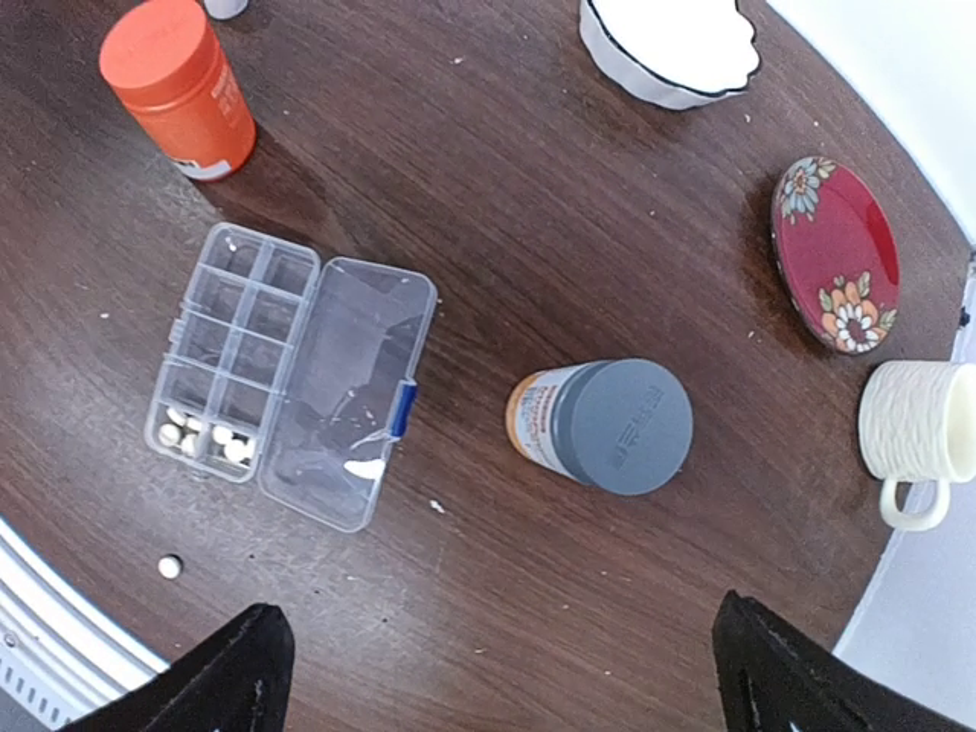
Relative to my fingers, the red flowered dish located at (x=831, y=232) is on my right.
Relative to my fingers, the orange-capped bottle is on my left.
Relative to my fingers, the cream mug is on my right.
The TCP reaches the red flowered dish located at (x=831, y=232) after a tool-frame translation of 26.5 cm right, 4.4 cm up and 29.4 cm forward.
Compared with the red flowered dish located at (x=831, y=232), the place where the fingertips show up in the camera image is lower.
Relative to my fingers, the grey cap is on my right.
